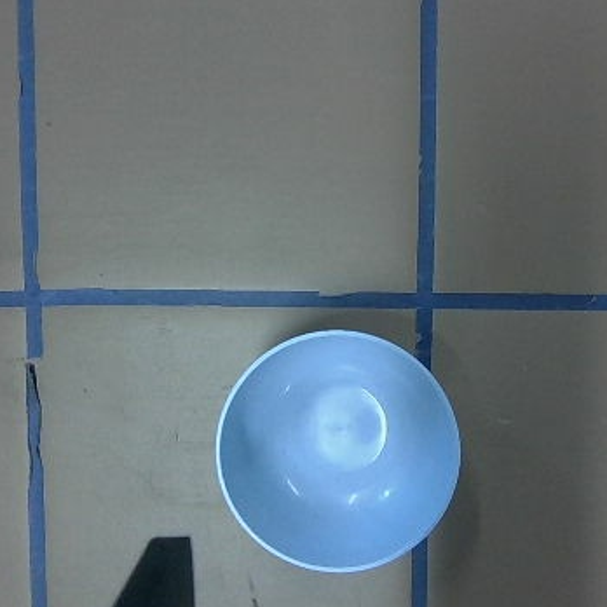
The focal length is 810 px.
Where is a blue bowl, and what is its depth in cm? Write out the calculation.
Position in the image: (337, 443)
Edges: (217, 451), (459, 451)
Size in the image = 459 - 217 = 242 px
Physical size ≈ 14.0 cm
Distance = focal length * physical size / size in the image = 810 * 14.0 / 242 = 46.9 cm
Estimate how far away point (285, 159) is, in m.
0.489
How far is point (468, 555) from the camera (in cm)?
50.9
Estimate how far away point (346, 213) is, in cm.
49.1
